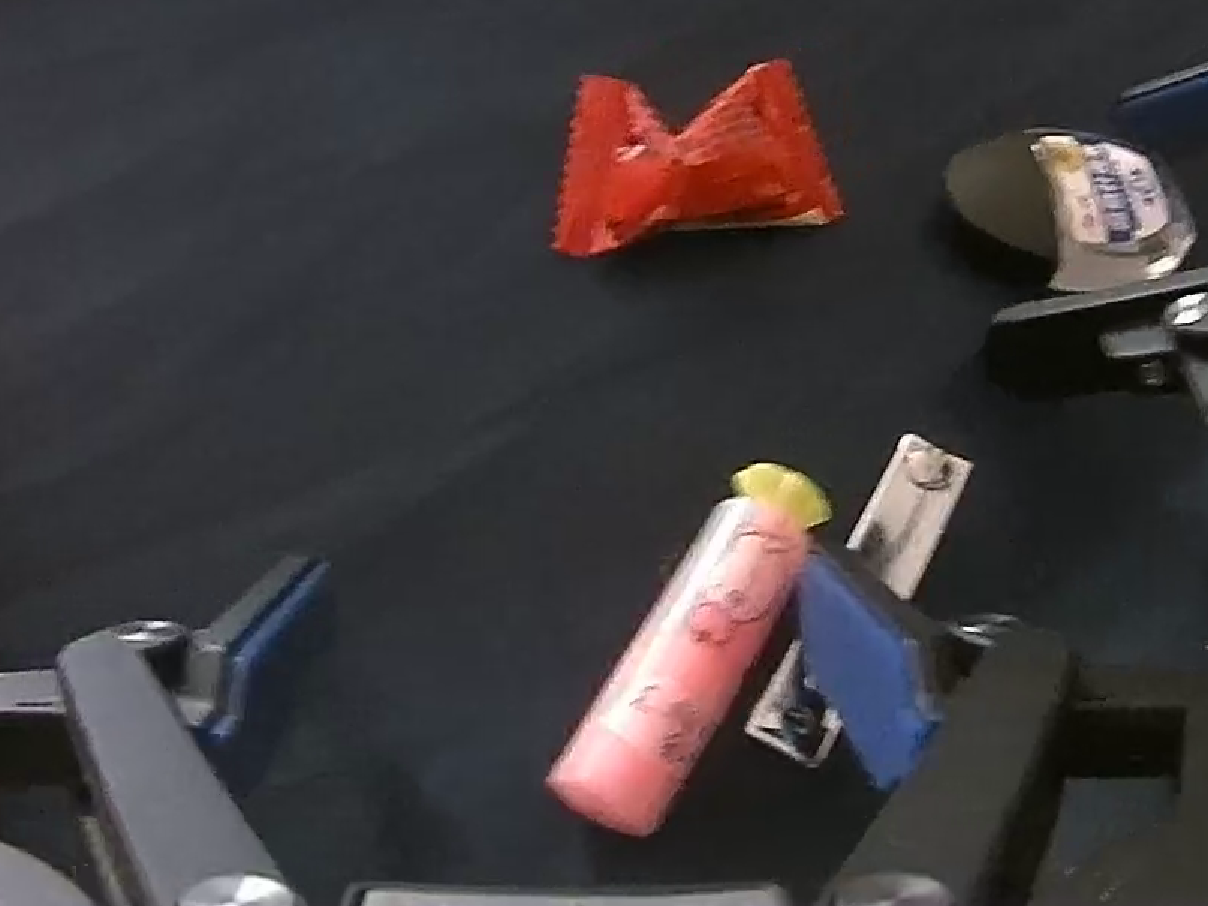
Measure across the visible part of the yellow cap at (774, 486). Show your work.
Real size ≈ 1.6 cm
Opposite edges: (743, 469), (830, 516)
Apparent size = √((830 − 743)² + (516 − 469)²) = 99 px
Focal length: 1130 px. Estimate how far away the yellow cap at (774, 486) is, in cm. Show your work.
Depth = focal length × real size ÷ apparent size = 1130 × 1.6 ÷ 99 = 18.3 cm
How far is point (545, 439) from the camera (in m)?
0.192
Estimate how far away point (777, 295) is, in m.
0.210
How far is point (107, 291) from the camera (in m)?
0.209
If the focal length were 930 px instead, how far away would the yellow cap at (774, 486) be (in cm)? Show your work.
Depth = focal length × real size ÷ apparent size = 930 × 1.6 ÷ 99 = 15.0 cm
